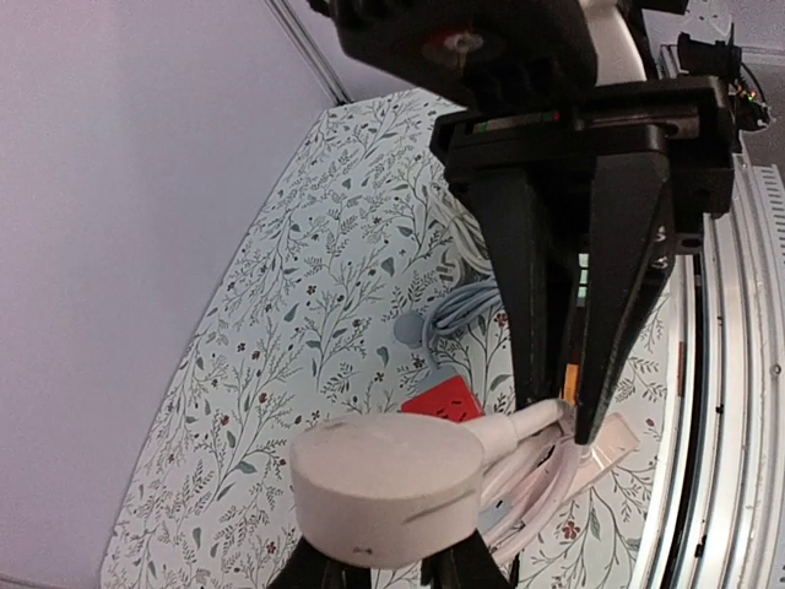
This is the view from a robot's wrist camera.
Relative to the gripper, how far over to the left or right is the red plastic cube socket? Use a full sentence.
Lining my fingers up with the red plastic cube socket takes a sideways move of 49 millimetres right.
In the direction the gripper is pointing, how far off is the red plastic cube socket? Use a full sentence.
The remaining forward travel before the fingers are even with the red plastic cube socket is 201 millimetres.
